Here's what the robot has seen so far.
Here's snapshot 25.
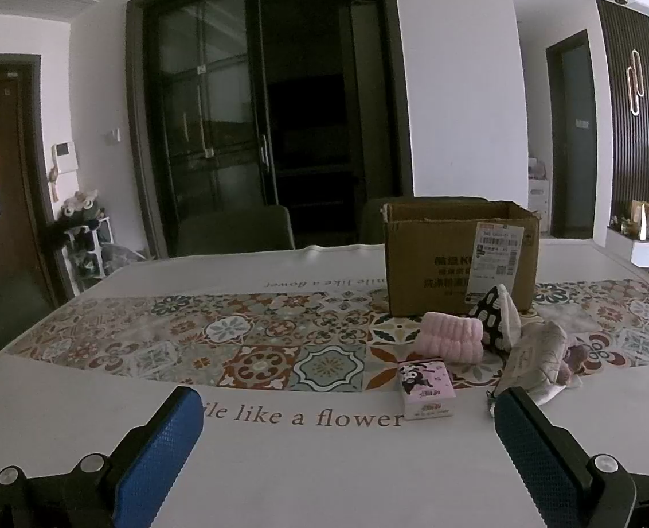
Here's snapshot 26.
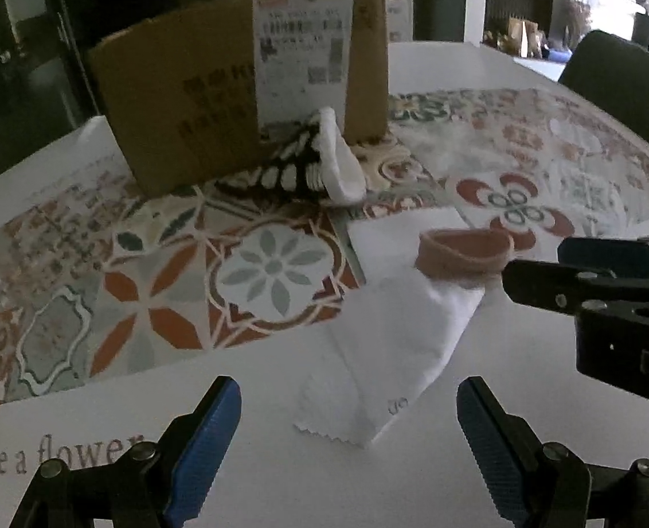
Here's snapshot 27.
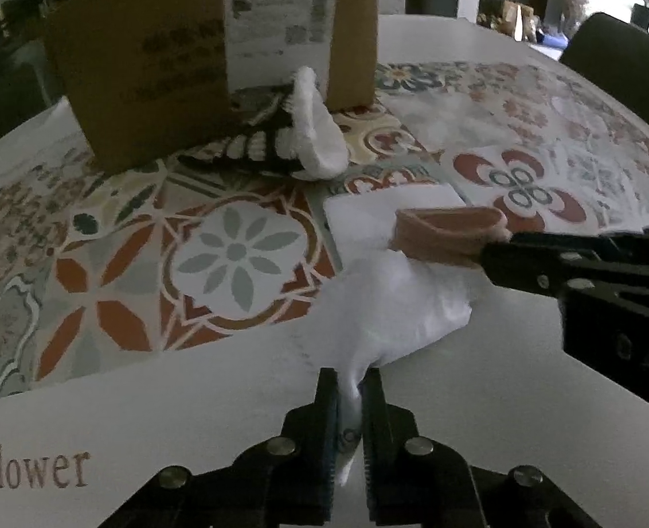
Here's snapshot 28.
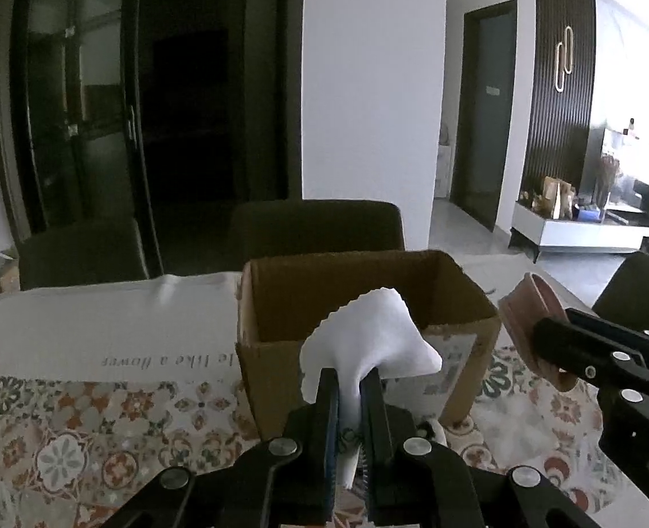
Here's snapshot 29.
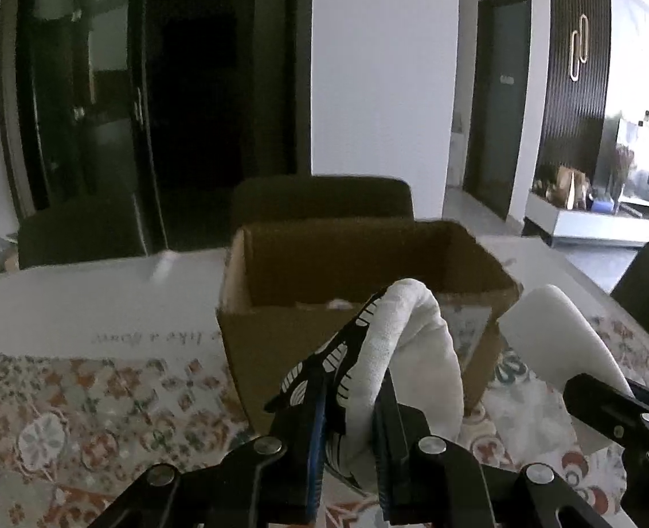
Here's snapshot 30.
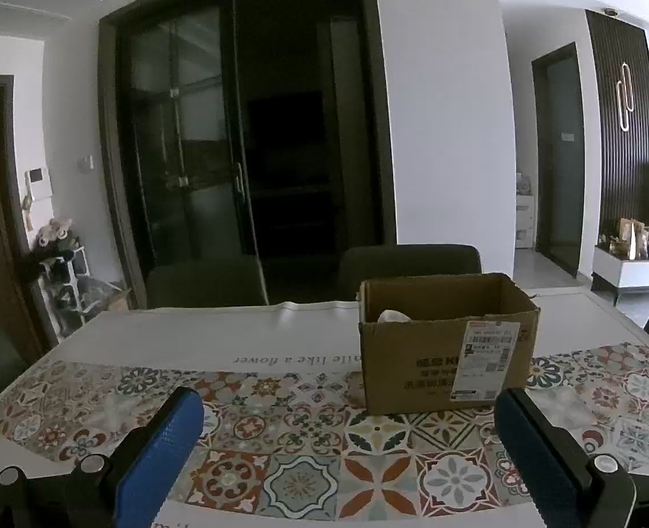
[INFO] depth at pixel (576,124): 2.37 m.
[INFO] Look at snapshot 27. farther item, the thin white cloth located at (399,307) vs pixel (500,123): Pixel (500,123).
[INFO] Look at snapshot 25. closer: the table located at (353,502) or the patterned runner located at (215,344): The table.
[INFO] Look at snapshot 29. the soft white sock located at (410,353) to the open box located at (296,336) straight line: 0.11 m.
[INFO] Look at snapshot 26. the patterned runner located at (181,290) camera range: 0.22 m.
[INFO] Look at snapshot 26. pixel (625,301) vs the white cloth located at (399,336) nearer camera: Pixel (625,301).
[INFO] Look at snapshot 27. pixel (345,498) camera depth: 0.11 m.
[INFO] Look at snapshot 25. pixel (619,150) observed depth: 1.94 m.
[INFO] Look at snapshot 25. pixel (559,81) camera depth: 2.74 m.
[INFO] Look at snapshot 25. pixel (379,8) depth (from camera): 1.47 m.
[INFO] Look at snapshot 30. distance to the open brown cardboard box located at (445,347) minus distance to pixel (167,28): -1.13 m.
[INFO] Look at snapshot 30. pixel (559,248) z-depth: 2.97 m.
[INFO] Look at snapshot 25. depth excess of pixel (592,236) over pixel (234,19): 0.91 m.
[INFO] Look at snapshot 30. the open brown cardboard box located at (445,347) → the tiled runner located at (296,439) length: 0.23 m.
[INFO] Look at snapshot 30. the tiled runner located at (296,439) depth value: 0.44 m.
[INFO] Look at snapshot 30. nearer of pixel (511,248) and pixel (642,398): Pixel (642,398).
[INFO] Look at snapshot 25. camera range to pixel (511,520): 0.19 m.
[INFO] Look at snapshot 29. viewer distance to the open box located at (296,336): 0.24 m.
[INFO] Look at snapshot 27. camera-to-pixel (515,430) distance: 0.11 m.
